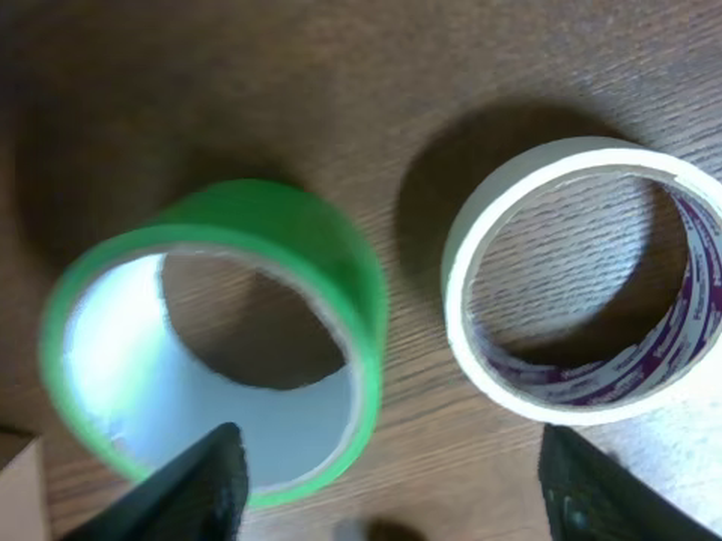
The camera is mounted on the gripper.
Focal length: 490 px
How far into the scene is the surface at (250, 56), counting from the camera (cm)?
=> Its depth is about 14.8 centimetres.
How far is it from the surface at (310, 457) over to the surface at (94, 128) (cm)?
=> Somewhere around 12.4 centimetres.
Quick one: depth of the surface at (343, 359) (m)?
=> 0.186 metres.
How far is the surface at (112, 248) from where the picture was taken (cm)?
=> That's 12.1 centimetres.
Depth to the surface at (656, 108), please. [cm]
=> The surface at (656, 108) sits about 14.2 centimetres away.
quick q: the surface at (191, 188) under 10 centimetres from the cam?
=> nope
